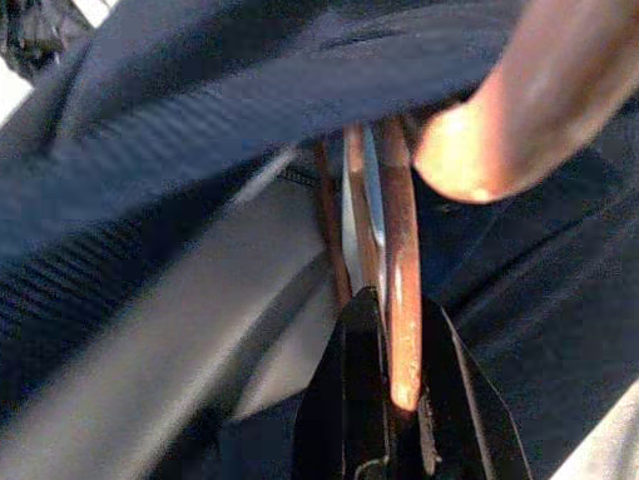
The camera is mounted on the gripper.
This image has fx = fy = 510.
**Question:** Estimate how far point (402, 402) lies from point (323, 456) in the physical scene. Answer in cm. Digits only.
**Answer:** 1.3

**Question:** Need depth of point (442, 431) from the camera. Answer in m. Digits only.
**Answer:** 0.068

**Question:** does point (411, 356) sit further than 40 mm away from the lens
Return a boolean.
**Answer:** True

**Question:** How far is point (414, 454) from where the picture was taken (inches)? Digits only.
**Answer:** 2.8

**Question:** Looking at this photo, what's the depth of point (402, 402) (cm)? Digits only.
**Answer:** 7.1

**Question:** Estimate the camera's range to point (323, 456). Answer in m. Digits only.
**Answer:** 0.066

